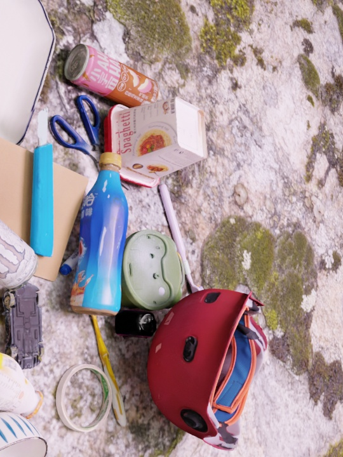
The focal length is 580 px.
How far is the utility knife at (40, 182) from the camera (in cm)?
72.8
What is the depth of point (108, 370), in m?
0.791
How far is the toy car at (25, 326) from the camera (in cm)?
71.2
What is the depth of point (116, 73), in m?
0.846
